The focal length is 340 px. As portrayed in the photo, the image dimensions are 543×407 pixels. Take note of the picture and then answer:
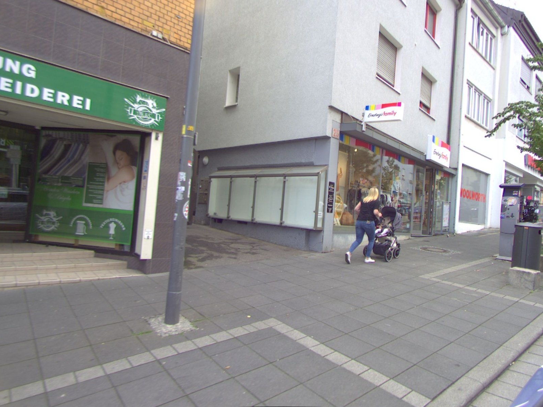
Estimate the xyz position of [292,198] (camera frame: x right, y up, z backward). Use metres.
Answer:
(0.57, 0.13, -9.06)

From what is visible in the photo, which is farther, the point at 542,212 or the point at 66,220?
the point at 542,212

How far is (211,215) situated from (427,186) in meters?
9.23

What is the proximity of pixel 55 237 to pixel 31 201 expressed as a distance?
79 cm

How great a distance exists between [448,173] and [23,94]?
13824 mm

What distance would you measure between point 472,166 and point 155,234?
1454 centimetres

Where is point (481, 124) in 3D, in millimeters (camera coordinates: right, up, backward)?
(9797, 3543, -15381)

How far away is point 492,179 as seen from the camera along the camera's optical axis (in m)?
16.3

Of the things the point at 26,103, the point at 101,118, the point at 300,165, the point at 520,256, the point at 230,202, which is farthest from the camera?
the point at 230,202

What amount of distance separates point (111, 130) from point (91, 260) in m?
2.26

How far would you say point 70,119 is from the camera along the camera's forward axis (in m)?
5.71

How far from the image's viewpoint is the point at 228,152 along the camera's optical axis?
36.4ft

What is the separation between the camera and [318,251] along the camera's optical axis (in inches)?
320

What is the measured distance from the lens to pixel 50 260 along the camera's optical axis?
5594mm

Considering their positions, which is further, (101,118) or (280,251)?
(280,251)

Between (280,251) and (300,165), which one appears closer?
(280,251)

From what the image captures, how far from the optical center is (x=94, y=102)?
5.13 metres

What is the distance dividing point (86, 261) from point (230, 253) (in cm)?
279

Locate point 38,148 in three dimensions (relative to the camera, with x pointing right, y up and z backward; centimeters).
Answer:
(-443, 102, -654)

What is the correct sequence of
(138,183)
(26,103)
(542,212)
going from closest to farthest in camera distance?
(26,103) < (138,183) < (542,212)

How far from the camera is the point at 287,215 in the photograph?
9.11 metres

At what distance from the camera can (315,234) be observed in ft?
27.5

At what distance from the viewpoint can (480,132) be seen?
15.3 m
